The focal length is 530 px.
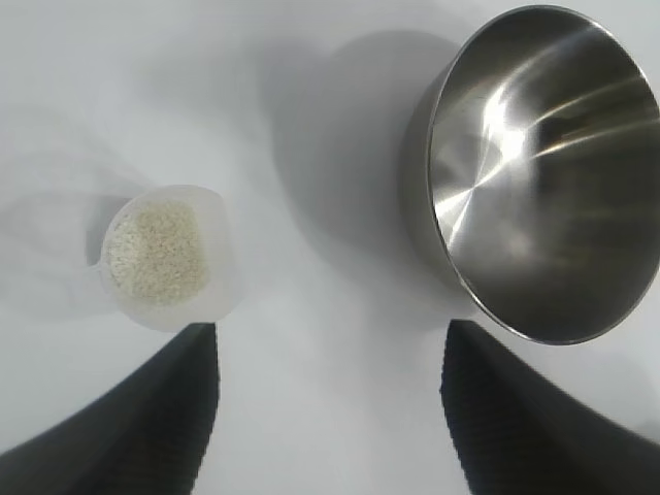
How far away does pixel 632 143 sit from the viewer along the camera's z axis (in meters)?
0.370

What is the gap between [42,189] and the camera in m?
0.310

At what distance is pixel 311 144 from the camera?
0.378 m

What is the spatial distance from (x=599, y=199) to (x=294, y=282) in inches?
8.94

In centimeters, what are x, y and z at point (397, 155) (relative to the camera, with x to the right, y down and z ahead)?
(4.6, -5.9, 40.3)

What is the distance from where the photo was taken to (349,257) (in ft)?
1.273

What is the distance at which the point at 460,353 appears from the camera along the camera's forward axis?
0.109 m

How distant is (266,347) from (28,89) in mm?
213

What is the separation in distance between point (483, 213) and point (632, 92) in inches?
4.96

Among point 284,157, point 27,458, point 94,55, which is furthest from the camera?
point 284,157

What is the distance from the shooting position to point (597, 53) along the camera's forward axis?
351mm

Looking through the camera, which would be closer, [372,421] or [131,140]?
[131,140]

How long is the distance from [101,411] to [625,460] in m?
0.074

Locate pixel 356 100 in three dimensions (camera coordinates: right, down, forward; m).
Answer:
(0.014, -0.098, 0.393)

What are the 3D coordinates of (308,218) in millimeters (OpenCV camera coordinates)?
(-20, -11, 376)

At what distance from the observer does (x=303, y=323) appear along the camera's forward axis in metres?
0.375

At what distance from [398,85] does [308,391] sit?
23.6 centimetres

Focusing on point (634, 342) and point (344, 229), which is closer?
point (344, 229)

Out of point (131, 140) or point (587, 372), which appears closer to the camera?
point (131, 140)

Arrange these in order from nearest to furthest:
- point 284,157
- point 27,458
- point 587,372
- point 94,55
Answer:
1. point 27,458
2. point 94,55
3. point 284,157
4. point 587,372

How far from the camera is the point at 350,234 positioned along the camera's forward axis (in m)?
0.388

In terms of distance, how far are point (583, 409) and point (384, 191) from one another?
32.0 centimetres

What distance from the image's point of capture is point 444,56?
42.3 centimetres
